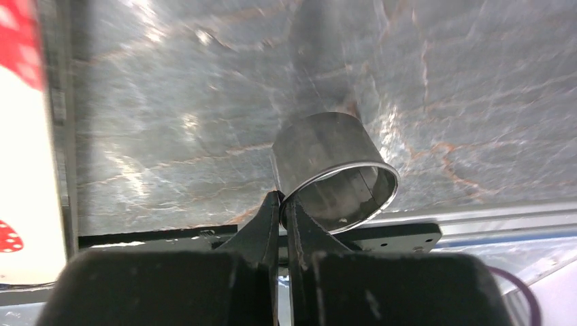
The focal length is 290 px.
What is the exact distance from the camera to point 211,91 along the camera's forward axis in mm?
135

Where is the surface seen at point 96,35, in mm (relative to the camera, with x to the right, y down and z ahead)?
(-73, -49, 111)

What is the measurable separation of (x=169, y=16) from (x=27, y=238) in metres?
0.214

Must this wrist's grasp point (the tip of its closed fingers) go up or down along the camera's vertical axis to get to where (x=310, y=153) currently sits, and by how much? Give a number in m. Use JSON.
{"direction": "up", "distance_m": 0.022}

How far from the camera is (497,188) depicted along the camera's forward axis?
220mm

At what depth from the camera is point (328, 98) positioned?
0.144 meters

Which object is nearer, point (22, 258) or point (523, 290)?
point (22, 258)

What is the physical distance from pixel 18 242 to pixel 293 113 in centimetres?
23.5

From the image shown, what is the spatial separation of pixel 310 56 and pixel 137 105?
0.084 m

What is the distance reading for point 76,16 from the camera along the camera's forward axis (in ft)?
0.346

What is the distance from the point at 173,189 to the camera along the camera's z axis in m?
0.189

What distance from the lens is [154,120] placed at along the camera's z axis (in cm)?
14.5

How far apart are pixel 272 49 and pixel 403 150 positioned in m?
0.102

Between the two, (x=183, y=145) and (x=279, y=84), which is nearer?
(x=279, y=84)

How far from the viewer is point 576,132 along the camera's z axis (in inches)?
6.94

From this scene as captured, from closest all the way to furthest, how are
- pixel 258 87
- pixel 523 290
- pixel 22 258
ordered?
pixel 258 87 < pixel 22 258 < pixel 523 290

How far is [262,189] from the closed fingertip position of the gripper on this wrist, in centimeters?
5.0

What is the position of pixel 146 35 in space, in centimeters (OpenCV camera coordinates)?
(-5.4, -5.0, 11.3)

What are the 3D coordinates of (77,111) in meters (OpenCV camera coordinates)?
(-0.099, -0.025, 0.138)

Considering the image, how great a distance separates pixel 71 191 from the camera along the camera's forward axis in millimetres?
159

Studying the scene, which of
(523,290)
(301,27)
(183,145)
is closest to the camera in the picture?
(301,27)

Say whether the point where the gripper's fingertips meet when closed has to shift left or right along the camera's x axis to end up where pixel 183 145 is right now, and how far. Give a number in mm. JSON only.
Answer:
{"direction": "left", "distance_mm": 55}

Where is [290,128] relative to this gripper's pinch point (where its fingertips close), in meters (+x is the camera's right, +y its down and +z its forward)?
(0.003, -0.035, 0.002)

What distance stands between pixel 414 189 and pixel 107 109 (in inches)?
7.74

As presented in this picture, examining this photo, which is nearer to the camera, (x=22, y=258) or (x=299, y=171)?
(x=299, y=171)

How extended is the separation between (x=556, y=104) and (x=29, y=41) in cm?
24.4

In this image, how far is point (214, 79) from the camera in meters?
0.130
